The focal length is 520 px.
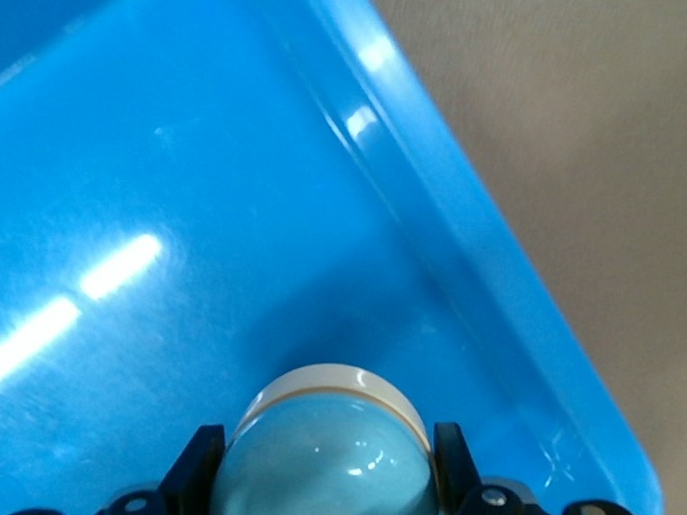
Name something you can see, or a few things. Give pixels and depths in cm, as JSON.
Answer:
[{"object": "glossy light blue dome bell", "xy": [320, 422], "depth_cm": 12.9}]

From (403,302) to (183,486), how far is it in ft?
0.270

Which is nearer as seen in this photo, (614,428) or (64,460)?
(614,428)

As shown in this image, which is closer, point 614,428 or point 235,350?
point 614,428

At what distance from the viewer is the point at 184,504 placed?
120 millimetres

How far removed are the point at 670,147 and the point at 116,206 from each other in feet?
0.582

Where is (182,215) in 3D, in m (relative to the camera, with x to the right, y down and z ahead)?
(-0.050, -0.013, 0.163)

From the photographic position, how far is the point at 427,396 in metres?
0.171

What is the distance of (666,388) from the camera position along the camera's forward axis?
0.579ft

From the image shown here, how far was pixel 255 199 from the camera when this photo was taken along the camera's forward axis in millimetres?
160

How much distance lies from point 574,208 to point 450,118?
1.98 inches

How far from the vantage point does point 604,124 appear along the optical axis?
0.160 m

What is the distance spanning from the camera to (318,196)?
159mm

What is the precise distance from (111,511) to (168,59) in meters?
0.121

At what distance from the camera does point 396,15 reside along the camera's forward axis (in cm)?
15.5

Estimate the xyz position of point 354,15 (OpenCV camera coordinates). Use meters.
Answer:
(0.003, -0.059, 0.126)

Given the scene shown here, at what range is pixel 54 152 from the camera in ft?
0.527
